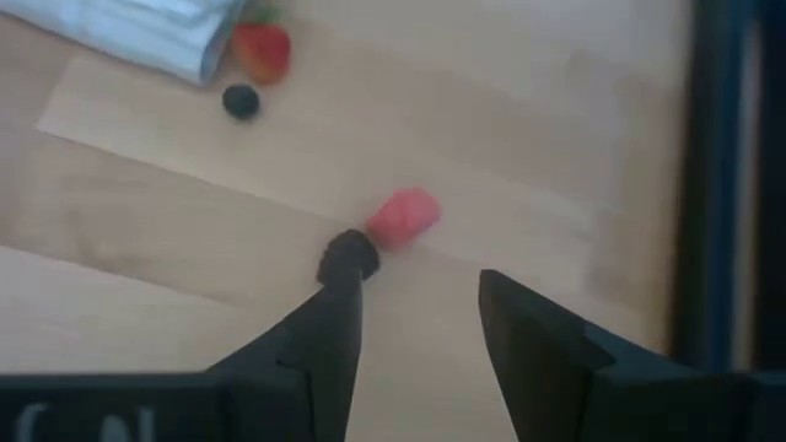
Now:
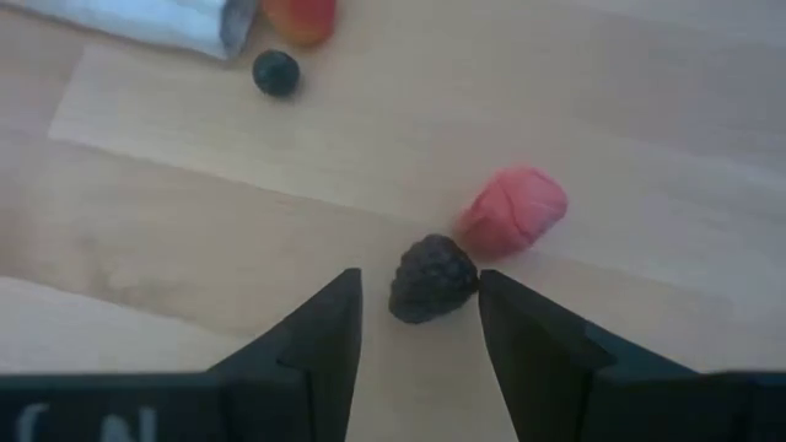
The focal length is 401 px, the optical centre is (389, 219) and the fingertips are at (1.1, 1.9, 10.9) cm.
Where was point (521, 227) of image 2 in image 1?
[410, 229]
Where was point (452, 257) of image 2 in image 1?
[364, 246]
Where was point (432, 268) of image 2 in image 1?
[350, 252]
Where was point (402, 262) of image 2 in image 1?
[328, 247]
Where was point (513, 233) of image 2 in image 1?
[405, 233]
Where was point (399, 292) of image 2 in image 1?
[324, 266]
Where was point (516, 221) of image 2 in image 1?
[407, 225]
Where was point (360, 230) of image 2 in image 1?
[297, 222]
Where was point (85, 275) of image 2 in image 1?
[74, 247]
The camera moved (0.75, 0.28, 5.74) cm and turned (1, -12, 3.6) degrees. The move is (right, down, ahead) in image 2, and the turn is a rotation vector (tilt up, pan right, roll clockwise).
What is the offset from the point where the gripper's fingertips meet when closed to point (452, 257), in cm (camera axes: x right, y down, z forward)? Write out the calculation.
In image 1: (364, 246)
Lens distortion: small
Without the rotation = (364, 246) rotated by (-1, 12, -3.6) degrees = (450, 252)
Disparity in y = 252 − 257 = -5 px, too small to triangulate
Depth ≈ 11.5 cm
Right of the camera = (x − centre x) × depth / focal length = (452 − 389) × 11.5 / 401 = 1.8 cm
Down from the camera = (y − centre y) × depth / focal length = (257 − 219) × 11.5 / 401 = 1.1 cm
Offset = (right, down, depth) − fingertips = (1.8, 1.1, 11.5) − (1.1, 1.9, 10.9) = (0.7, -0.8, 0.6) cm
Between the fingers? maybe
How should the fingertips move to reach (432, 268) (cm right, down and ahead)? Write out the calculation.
In image 1: (350, 252)
Lens distortion: small
Without the rotation = (350, 252) rotated by (-1, 12, -3.6) degrees = (437, 259)
Disparity in y = 259 − 268 = -9 px, too small to triangulate
Depth ≈ 11.3 cm
Right of the camera = (x − centre x) × depth / focal length = (432 − 389) × 11.3 / 401 = 1.2 cm
Down from the camera = (y − centre y) × depth / focal length = (268 − 219) × 11.3 / 401 = 1.4 cm
Offset = (right, down, depth) − fingertips = (1.2, 1.4, 11.3) − (1.1, 1.9, 10.9) = (0.1, -0.5, 0.4) cm
Between the fingers? maybe
